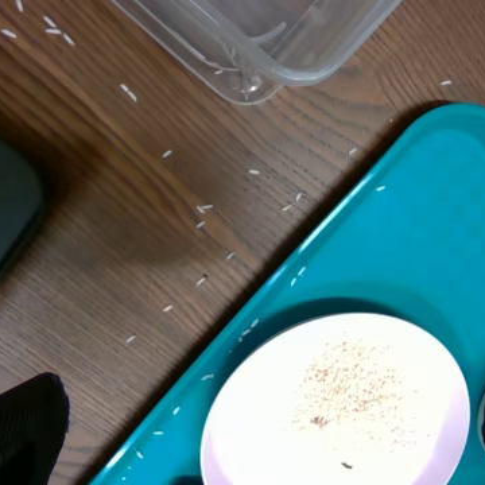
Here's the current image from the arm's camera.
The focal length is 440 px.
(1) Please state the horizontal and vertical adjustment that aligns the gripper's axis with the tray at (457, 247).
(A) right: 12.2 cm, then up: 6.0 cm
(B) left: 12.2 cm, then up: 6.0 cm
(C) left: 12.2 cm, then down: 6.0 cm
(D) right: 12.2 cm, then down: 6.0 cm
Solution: D
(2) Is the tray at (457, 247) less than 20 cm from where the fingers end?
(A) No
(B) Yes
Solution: A
